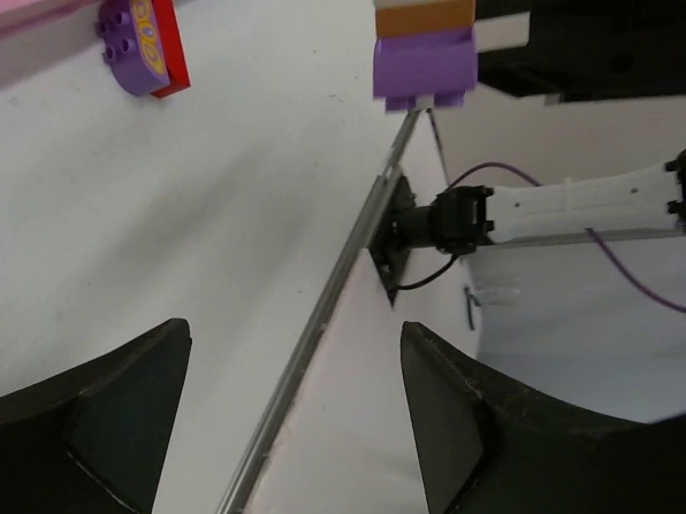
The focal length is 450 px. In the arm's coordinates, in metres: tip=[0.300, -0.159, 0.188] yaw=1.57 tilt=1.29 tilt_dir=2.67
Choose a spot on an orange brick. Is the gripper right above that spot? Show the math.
Orange brick: pixel (390, 22)
Going straight down, the gripper lands at: (28, 334)
Gap right in the picture ≈ 0.004 m
Gap up in the picture ≈ 0.100 m
Picture right, in the arm's axes = (cos(yaw), sin(yaw)) = (cos(1.57), sin(1.57)) = (0.001, 1.000)
Picture up, in the arm's axes = (-sin(yaw), cos(yaw)) = (-1.000, 0.001)
Move = gap right × picture right + gap up × picture up = 0.004 × (0.001, 1.000) + 0.100 × (-1.000, 0.001) = (-0.100, 0.004) m
Target = tip + move = (0.300, -0.159) + (-0.100, 0.004) = (0.200, -0.155) m
Distance to move = √((-0.100)² + 0.004²) = 0.100 m
Lined up (within 0.02 m)? 0.100 ≥ 0.02, so no
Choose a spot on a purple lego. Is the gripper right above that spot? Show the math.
Purple lego: pixel (127, 28)
Going straight down, the gripper lands at: (28, 334)
Gap right in the picture ≈ 0.027 m
Gap up in the picture ≈ 0.189 m
Picture right, in the arm's axes = (cos(yaw), sin(yaw)) = (cos(1.57), sin(1.57)) = (0.001, 1.000)
Picture up, in the arm's axes = (-sin(yaw), cos(yaw)) = (-1.000, 0.001)
Move = gap right × picture right + gap up × picture up = 0.027 × (0.001, 1.000) + 0.189 × (-1.000, 0.001) = (-0.189, 0.027) m
Target = tip + move = (0.300, -0.159) + (-0.189, 0.027) = (0.111, -0.132) m
Distance to move = √((-0.189)² + 0.027²) = 0.191 m
Lined up (within 0.02 m)? 0.191 ≥ 0.02, so no
